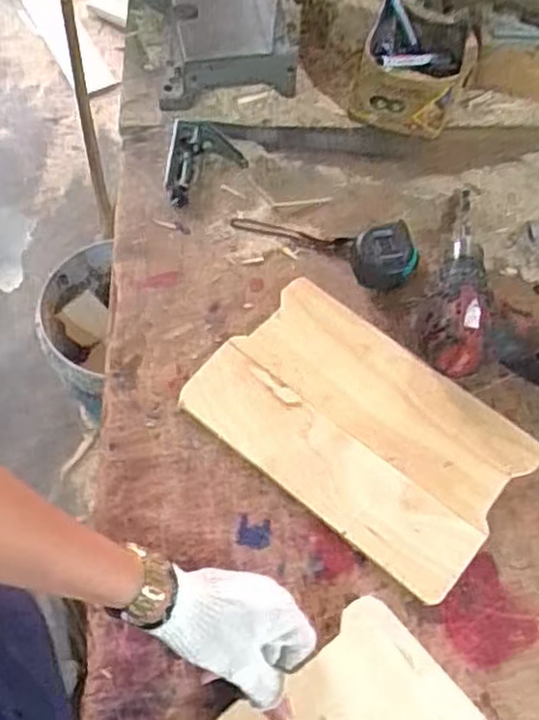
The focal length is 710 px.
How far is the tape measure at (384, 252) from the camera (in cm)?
71.0
